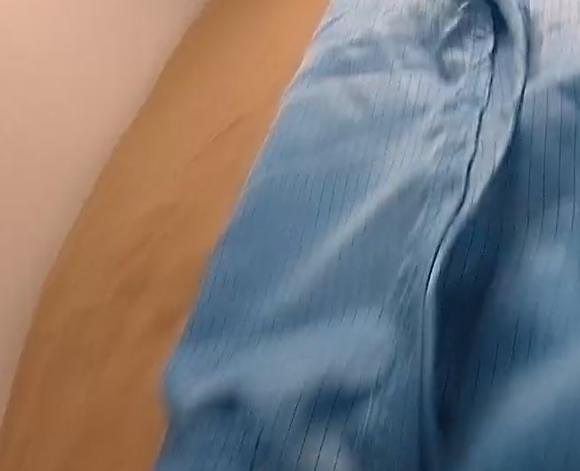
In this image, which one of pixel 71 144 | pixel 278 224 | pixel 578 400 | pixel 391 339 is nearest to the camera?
pixel 578 400

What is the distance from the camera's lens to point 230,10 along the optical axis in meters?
0.58

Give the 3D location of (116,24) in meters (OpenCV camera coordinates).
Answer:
(-0.190, -0.232, 0.556)

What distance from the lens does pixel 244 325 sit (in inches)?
8.06

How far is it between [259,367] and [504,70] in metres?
0.14

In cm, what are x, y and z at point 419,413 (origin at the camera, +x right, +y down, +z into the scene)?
(3.2, 4.5, 13.4)

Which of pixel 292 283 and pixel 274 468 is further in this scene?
pixel 292 283

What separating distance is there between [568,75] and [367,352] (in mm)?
117

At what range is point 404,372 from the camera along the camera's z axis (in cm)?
14.4

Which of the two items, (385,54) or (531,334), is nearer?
(531,334)

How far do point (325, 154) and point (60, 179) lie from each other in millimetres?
363

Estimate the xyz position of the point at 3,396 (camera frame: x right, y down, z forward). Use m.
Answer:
(-0.264, 0.126, 0.446)

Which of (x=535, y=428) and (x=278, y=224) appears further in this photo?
(x=278, y=224)

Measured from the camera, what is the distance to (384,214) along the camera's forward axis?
0.629 ft

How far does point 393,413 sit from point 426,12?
20.8 centimetres

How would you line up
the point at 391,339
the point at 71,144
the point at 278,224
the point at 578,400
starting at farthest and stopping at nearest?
1. the point at 71,144
2. the point at 278,224
3. the point at 391,339
4. the point at 578,400

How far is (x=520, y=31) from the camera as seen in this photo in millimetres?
202

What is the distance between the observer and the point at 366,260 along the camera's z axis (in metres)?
0.18

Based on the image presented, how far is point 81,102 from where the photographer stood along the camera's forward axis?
1.742 ft

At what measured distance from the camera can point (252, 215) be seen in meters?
0.24

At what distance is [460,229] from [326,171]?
0.08 m

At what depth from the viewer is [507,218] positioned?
15.9 cm
